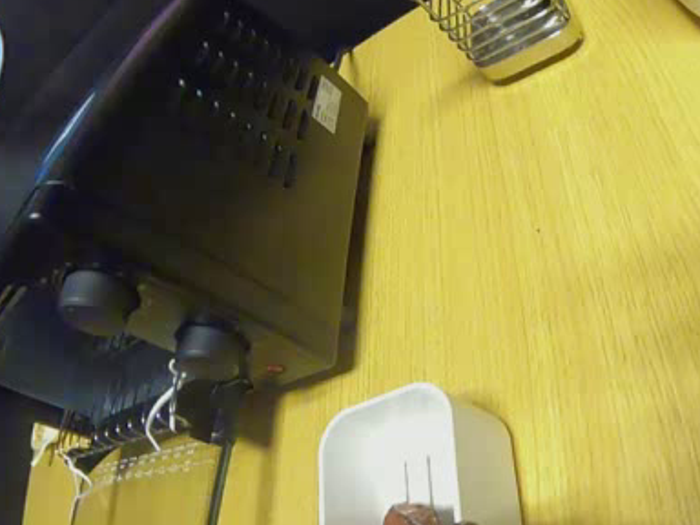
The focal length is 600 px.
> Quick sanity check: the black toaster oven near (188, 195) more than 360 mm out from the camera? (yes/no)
No.
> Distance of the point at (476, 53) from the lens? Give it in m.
Looks like 0.367 m.
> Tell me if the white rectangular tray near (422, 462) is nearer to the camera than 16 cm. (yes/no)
No.
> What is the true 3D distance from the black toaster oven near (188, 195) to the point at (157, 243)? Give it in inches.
It's about 1.4 in.
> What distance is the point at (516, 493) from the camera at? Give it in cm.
Approximately 21.2 cm.
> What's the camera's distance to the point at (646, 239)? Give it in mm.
It's roughly 235 mm from the lens.
